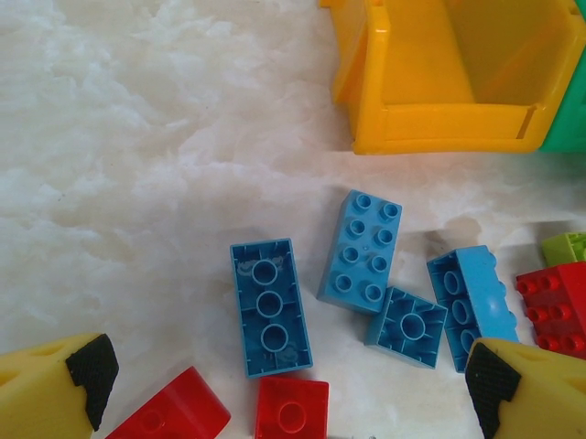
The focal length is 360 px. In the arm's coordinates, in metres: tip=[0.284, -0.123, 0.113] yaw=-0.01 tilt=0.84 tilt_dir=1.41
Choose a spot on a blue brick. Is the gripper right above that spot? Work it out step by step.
Blue brick: pixel (276, 342)
Going straight down, the gripper lands at: (259, 358)
Offset right in the image ≈ 0.007 m
Offset up in the image ≈ 0.008 m
Image right, in the arm's axes = (cos(yaw), sin(yaw)) = (cos(-0.01), sin(-0.01)) = (1.000, -0.010)
Image up, in the arm's axes = (-sin(yaw), cos(yaw)) = (0.010, 1.000)
Move = offset right × image right + offset up × image up = 0.007 × (1.000, -0.010) + 0.008 × (0.010, 1.000) = (0.007, 0.008) m
New position = tip + move = (0.284, -0.123) + (0.007, 0.008) = (0.291, -0.115) m
Distance to move = √(0.007² + 0.008²) = 0.011 m
Lined up (within 0.02 m)? 0.011 < 0.02, so yes
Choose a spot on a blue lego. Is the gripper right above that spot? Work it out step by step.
Blue lego: pixel (406, 331)
Going straight down, the gripper lands at: (259, 358)
Offset right in the image ≈ 0.076 m
Offset up in the image ≈ 0.015 m
Image right, in the arm's axes = (cos(yaw), sin(yaw)) = (cos(-0.01), sin(-0.01)) = (1.000, -0.010)
Image up, in the arm's axes = (-sin(yaw), cos(yaw)) = (0.010, 1.000)
Move = offset right × image right + offset up × image up = 0.076 × (1.000, -0.010) + 0.015 × (0.010, 1.000) = (0.076, 0.014) m
New position = tip + move = (0.284, -0.123) + (0.076, 0.014) = (0.360, -0.109) m
Distance to move = √(0.076² + 0.014²) = 0.077 m
Lined up (within 0.02 m)? 0.077 ≥ 0.02, so no
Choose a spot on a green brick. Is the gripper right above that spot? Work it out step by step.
Green brick: pixel (562, 249)
Going straight down, the gripper lands at: (259, 358)
Offset right in the image ≈ 0.180 m
Offset up in the image ≈ 0.064 m
Image right, in the arm's axes = (cos(yaw), sin(yaw)) = (cos(-0.01), sin(-0.01)) = (1.000, -0.010)
Image up, in the arm's axes = (-sin(yaw), cos(yaw)) = (0.010, 1.000)
Move = offset right × image right + offset up × image up = 0.180 × (1.000, -0.010) + 0.064 × (0.010, 1.000) = (0.181, 0.062) m
New position = tip + move = (0.284, -0.123) + (0.181, 0.062) = (0.465, -0.061) m
Distance to move = √(0.181² + 0.062²) = 0.191 m
Lined up (within 0.02 m)? 0.191 ≥ 0.02, so no
